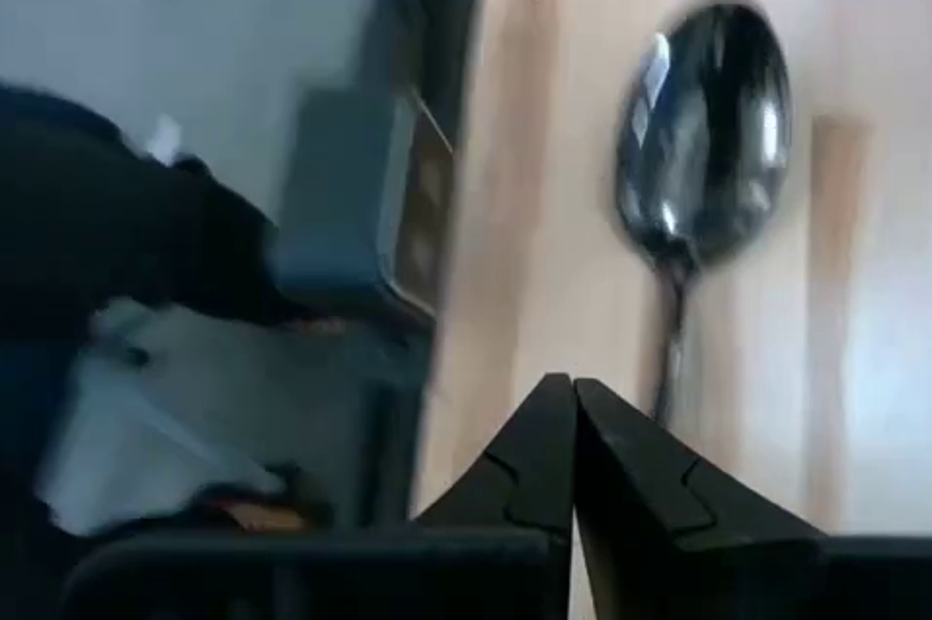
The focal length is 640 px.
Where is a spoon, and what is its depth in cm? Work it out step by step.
Position in the image: (706, 125)
Endpoints: (617, 194), (759, 229)
Size in pixels = sqrt((759 - 617)**2 + (229 - 194)**2) = 146 px
Real size ~ 3.7 cm
Depth = focal length * real size / size in pixels = 640 * 3.7 / 146 = 16.2 cm
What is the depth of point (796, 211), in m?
0.172
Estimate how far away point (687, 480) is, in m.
0.068
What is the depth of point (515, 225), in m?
0.177
